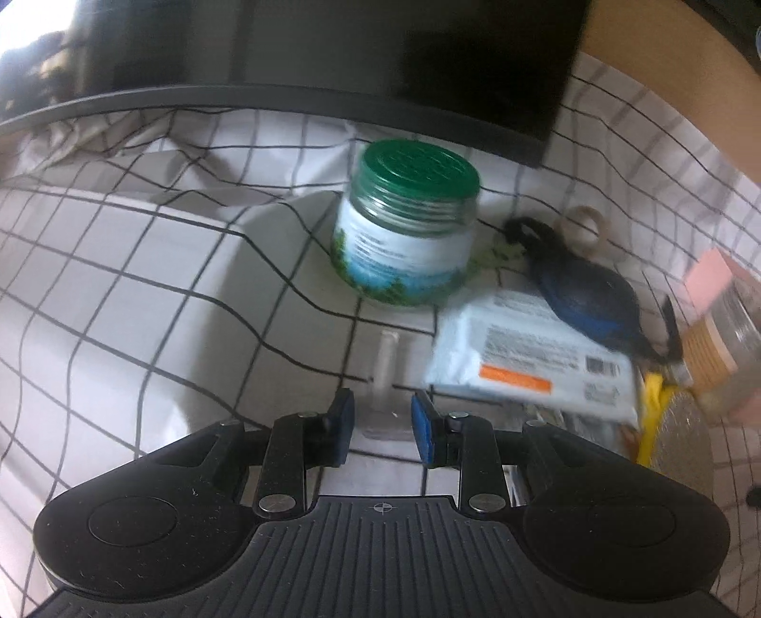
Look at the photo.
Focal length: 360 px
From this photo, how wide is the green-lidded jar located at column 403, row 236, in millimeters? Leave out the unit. 73
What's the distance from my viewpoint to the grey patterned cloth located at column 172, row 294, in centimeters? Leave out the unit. 14.4
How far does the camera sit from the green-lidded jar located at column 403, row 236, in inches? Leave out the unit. 6.6
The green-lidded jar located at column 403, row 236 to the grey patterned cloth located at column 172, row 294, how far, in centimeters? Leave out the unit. 11.3
